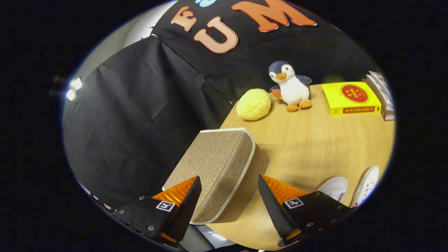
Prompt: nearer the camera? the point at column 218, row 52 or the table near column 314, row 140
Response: table near column 314, row 140

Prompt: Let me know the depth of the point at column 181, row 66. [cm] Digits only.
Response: 81.1

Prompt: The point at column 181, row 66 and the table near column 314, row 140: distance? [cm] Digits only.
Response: 111.3

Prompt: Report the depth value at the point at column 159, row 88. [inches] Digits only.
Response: 30.7

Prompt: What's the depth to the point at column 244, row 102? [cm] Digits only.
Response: 52.5

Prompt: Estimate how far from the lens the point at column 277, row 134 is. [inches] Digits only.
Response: 16.1

